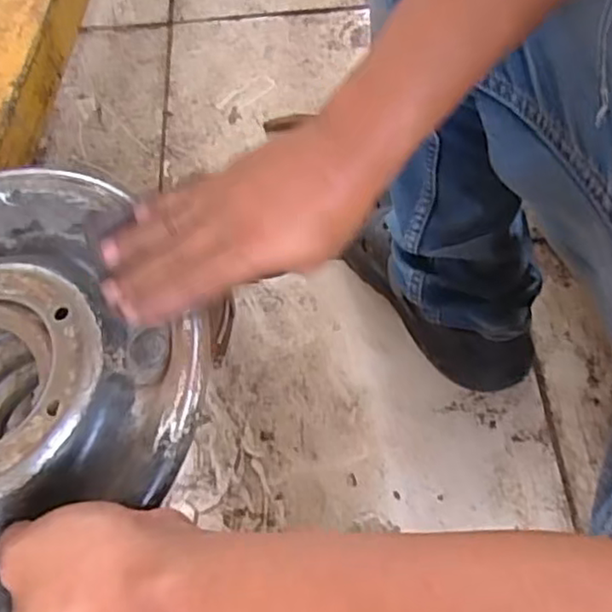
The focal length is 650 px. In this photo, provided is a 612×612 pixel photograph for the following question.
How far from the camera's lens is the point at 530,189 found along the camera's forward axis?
0.43 m

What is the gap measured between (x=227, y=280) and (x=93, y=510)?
0.415ft

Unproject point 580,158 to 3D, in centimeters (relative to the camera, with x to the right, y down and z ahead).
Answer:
(15.8, -8.6, 37.2)

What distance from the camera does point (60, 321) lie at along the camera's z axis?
393 millimetres

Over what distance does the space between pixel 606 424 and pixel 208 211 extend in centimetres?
49.3

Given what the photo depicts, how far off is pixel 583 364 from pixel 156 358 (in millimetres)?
478

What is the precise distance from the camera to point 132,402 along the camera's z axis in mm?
380

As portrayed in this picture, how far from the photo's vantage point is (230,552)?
0.29m

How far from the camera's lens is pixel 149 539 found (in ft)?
1.00

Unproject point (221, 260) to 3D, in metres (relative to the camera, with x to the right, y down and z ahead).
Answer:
(-0.045, -0.026, 0.344)

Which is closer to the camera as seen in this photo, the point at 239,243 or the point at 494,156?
the point at 239,243

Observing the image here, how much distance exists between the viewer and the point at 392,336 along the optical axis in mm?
704

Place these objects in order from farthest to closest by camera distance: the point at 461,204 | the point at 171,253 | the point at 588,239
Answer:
the point at 461,204
the point at 588,239
the point at 171,253

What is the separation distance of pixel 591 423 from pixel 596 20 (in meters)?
0.43

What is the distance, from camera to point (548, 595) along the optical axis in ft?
0.73

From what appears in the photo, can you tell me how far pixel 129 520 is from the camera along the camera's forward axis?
0.32 m

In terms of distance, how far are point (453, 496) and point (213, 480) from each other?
22.8 centimetres

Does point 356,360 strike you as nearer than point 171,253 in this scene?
No

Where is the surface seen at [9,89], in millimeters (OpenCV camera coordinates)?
(-306, -224, 640)

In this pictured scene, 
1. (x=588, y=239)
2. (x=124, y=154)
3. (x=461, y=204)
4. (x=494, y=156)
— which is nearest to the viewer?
(x=588, y=239)

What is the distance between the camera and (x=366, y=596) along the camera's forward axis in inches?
9.81

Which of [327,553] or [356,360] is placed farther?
[356,360]

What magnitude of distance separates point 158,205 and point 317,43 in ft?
1.94
